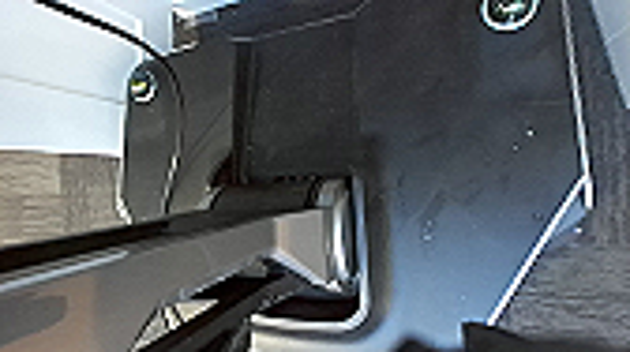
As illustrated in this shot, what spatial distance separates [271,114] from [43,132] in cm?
37.3

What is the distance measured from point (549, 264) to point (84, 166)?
111.7cm

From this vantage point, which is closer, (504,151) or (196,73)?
(504,151)

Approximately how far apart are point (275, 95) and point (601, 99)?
0.545 m

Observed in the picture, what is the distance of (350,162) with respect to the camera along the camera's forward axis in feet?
1.471

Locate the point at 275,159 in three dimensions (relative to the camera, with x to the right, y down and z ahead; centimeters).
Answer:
(-4.6, -3.0, 49.4)

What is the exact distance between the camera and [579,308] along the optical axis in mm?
560

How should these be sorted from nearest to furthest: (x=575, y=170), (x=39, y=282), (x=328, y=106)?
(x=39, y=282), (x=575, y=170), (x=328, y=106)

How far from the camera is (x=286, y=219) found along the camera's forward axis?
0.275 metres

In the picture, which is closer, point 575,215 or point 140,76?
point 575,215

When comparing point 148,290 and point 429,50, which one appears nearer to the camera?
point 148,290

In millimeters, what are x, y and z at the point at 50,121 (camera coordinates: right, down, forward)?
(-423, -95, 538)

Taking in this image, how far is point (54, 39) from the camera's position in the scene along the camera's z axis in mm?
548

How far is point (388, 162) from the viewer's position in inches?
16.02

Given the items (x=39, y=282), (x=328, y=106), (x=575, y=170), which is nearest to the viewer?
(x=39, y=282)

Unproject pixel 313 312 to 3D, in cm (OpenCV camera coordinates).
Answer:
(0.9, 17.4, 42.5)

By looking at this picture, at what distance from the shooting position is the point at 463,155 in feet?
1.236

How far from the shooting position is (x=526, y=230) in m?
0.347

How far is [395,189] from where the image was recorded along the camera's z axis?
15.77 inches

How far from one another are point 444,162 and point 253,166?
0.272 meters

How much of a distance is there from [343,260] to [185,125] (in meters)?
0.345

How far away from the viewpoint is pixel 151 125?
1.833 feet

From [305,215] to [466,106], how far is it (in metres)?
0.236
